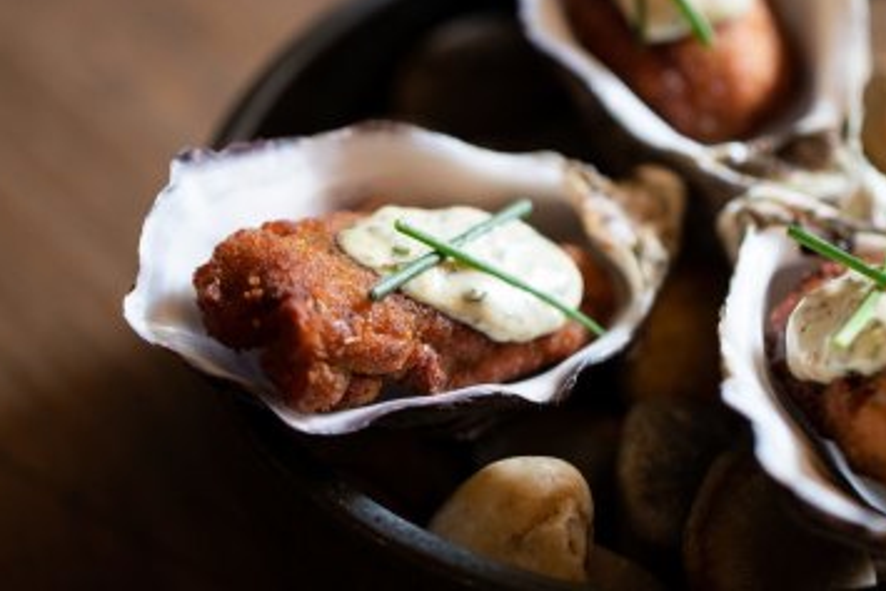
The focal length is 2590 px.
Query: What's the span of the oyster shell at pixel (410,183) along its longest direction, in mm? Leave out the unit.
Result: 97
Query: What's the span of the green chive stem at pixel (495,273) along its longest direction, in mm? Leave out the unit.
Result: 40
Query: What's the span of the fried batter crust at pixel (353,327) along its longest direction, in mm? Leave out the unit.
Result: 65
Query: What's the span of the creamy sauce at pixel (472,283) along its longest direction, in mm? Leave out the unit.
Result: 42
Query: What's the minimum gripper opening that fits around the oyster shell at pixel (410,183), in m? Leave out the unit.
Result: 0.052
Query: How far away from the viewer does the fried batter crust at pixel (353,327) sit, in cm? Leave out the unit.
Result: 43.4
